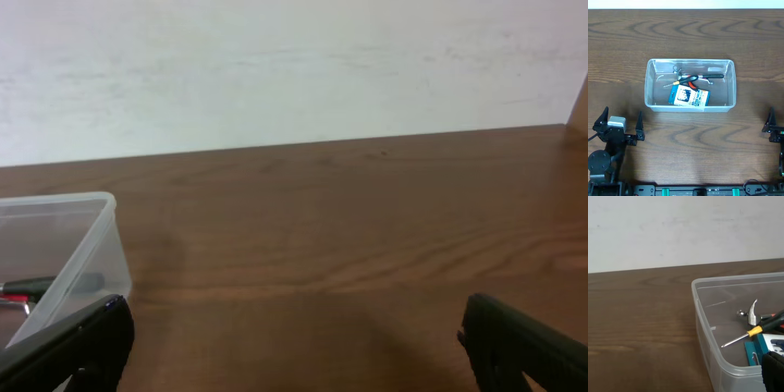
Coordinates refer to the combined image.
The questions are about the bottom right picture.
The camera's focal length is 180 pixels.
the screwdriver at (773, 322) L-R distance from jaws: right: 17 centimetres
TCP advance needed to reach the screwdriver at (773, 322): 19 centimetres
